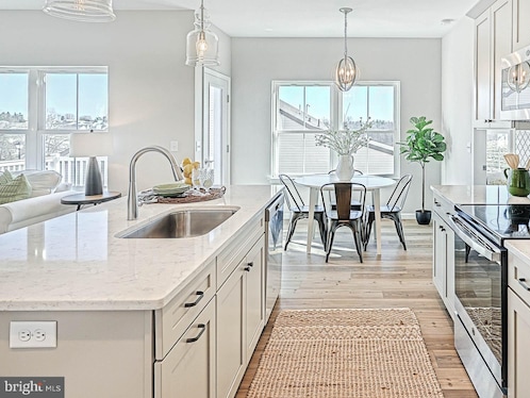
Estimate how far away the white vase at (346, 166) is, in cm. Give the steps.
Edge pixels: (345, 154), (345, 181)
Actual size ≈ 30.7 cm
Size in pixels = 181 - 154 = 27 px
Focal length ≈ 510 px
Distance from the camera = focal length × actual size / size in pixels = 510 × 30.7 / 27 = 579.9 cm
